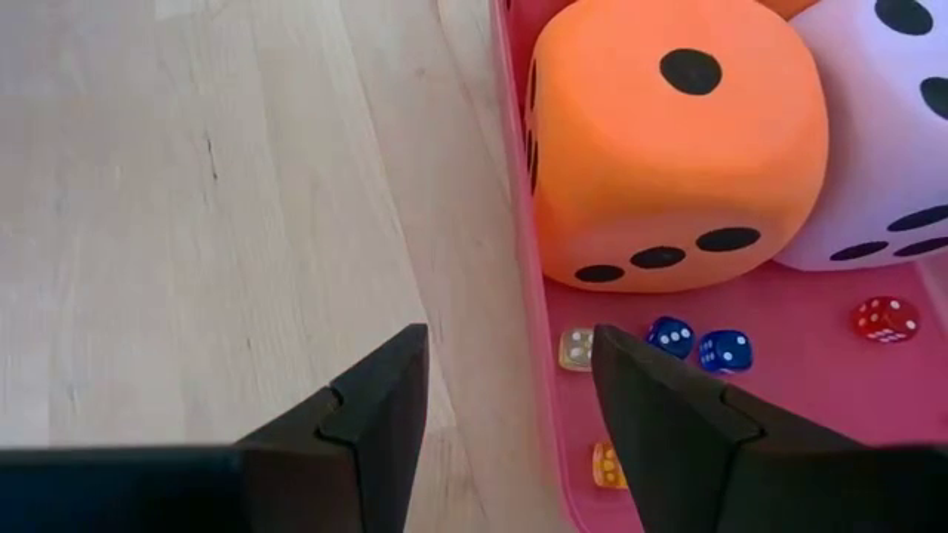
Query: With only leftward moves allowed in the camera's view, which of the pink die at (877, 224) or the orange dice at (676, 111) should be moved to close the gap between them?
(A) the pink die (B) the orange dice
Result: (A)
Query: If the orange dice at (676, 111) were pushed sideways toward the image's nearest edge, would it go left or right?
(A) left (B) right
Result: (B)
